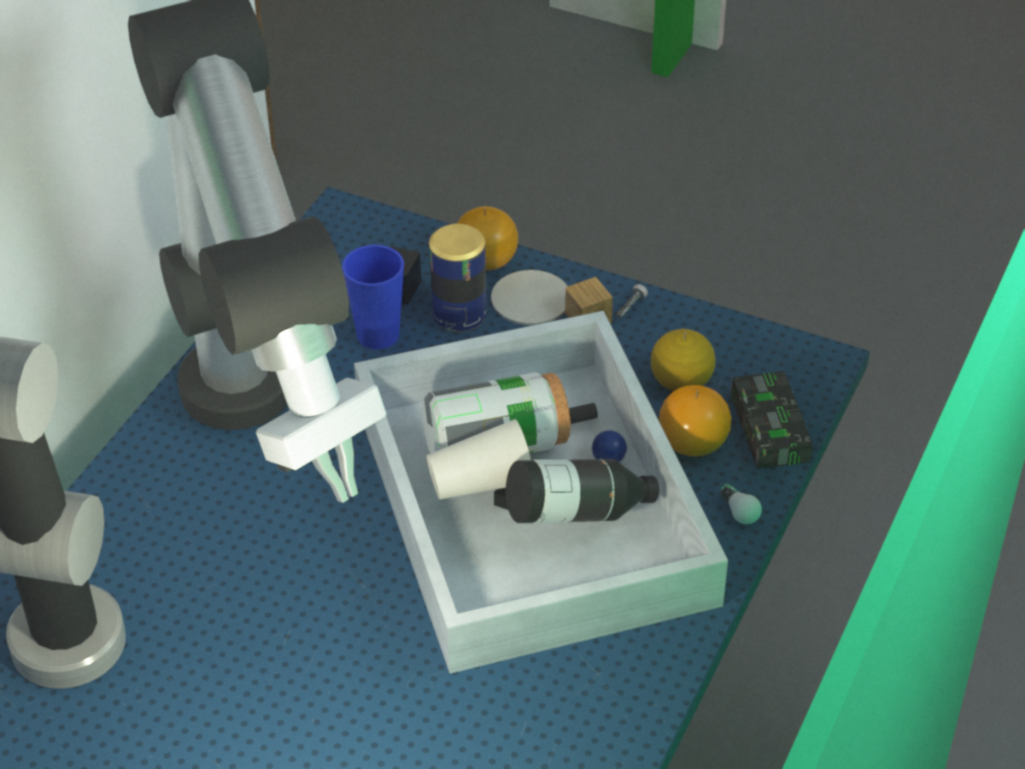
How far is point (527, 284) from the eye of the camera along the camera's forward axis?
2.44m

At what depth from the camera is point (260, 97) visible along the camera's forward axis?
253.9 cm

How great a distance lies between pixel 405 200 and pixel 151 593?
192.9 centimetres

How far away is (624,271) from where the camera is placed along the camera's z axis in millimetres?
3770

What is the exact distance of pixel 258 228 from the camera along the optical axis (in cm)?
181.0

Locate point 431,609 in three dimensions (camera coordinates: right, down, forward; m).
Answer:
(-0.084, 0.235, 2.051)

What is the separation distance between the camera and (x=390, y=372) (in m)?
2.25

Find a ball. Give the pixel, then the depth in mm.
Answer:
[609, 446], 2197 mm

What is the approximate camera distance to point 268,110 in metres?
3.92

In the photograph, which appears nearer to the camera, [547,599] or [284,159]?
[547,599]

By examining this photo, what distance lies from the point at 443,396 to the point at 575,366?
0.23 meters

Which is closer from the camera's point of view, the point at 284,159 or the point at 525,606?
the point at 525,606

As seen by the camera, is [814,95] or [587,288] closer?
[587,288]

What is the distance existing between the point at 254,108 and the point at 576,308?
1.997 ft

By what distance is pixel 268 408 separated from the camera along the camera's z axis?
226.5 centimetres

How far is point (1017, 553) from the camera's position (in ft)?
10.69

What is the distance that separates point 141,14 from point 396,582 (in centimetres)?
65.0

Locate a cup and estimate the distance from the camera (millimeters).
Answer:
(477,461), 2102 millimeters

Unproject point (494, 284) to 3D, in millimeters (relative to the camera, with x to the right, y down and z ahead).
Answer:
(-22, -125, 2451)
